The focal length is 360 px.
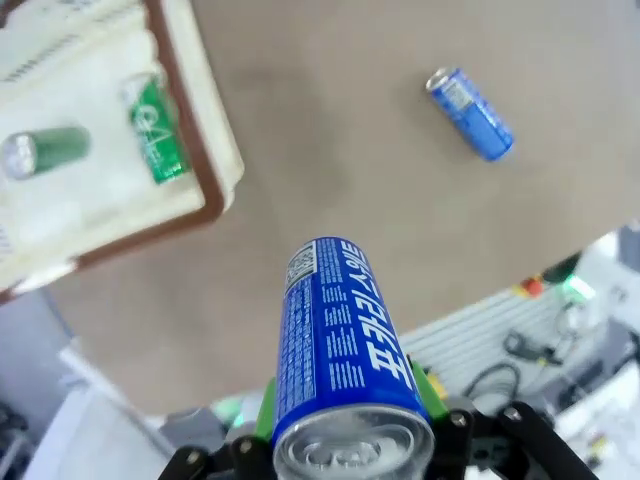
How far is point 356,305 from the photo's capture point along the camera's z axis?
0.409ft

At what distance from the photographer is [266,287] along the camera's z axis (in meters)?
0.52

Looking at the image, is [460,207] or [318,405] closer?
[318,405]

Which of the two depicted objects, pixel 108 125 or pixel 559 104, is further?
pixel 559 104

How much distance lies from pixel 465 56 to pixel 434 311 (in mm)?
417

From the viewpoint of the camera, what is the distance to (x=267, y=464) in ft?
0.27

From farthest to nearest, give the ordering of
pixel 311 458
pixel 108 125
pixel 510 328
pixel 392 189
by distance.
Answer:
1. pixel 510 328
2. pixel 392 189
3. pixel 108 125
4. pixel 311 458

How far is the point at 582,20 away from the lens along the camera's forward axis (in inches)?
17.36

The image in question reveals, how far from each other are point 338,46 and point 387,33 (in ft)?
0.24

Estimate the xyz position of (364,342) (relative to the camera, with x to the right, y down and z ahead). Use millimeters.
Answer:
(15, 28, 105)

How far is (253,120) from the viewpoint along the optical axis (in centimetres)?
42.9

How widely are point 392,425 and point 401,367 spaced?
0.02 m

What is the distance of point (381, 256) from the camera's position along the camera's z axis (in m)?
0.54

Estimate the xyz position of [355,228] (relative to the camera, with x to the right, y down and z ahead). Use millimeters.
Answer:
(61, -28, 512)

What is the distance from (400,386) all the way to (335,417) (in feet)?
0.07

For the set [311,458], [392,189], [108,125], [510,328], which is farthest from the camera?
[510,328]

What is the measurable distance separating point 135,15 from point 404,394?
465 mm

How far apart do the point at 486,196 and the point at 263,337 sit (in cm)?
42.4

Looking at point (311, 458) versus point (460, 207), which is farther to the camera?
point (460, 207)

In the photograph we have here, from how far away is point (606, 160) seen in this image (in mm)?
560

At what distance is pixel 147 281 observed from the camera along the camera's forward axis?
476mm

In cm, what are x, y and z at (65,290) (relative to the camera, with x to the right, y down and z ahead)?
(-37.0, 6.4, 45.2)

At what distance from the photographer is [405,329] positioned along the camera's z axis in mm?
593
